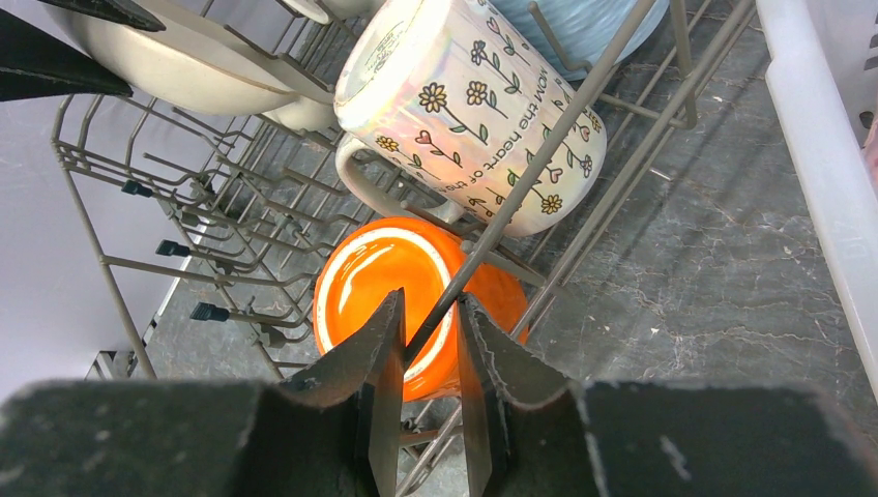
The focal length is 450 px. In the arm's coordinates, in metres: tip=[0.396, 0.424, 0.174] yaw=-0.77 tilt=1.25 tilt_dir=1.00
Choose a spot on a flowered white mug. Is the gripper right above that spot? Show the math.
Flowered white mug: at (452, 97)
Spot straight below the gripper: (439, 303)
Gap right in the image: about 0.002 m
Gap up in the image: about 0.087 m
Image right, in the arm's axes = (cos(yaw), sin(yaw)) = (cos(-0.77), sin(-0.77)) = (0.718, -0.696)
Image up, in the arm's axes = (-sin(yaw), cos(yaw)) = (0.696, 0.718)
Move = gap right * image right + gap up * image up = 0.002 * (0.718, -0.696) + 0.087 * (0.696, 0.718) = (0.062, 0.061) m
Goal = tip + move = (0.396, 0.424) + (0.062, 0.061) = (0.458, 0.485) m
Length of the move = sqrt(0.062^2 + 0.061^2) = 0.087 m
Lined up (within 0.02 m)? 0.087 >= 0.02, so no
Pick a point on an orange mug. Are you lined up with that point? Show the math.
Orange mug: at (401, 253)
Spot straight below the gripper: (439, 303)
Gap right in the image: about -0.033 m
Gap up in the image: about 0.029 m
Image right, in the arm's axes = (cos(yaw), sin(yaw)) = (cos(-0.77), sin(-0.77)) = (0.718, -0.696)
Image up, in the arm's axes = (-sin(yaw), cos(yaw)) = (0.696, 0.718)
Move = gap right * image right + gap up * image up = -0.033 * (0.718, -0.696) + 0.029 * (0.696, 0.718) = (-0.004, 0.044) m
Goal = tip + move = (0.396, 0.424) + (-0.004, 0.044) = (0.392, 0.468) m
Length of the move = sqrt((-0.004)^2 + 0.044^2) = 0.044 m
Lined up (within 0.02 m)? 0.044 >= 0.02, so no
